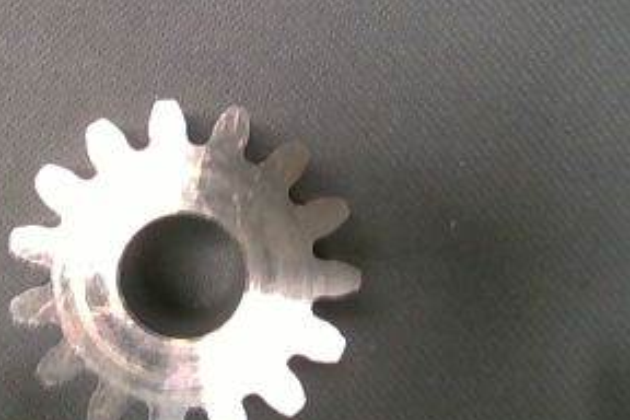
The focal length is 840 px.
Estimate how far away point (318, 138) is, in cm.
12.3
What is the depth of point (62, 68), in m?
0.121
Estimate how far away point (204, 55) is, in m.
0.123
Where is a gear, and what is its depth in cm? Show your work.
Pixel: (173, 178)
Opposite edges: (51, 275), (359, 275)
Size in pixels = 359 - 51 = 308 px
Physical size ≈ 4.0 cm
Depth = focal length * physical size / size in pixels = 840 * 4.0 / 308 = 10.9 cm
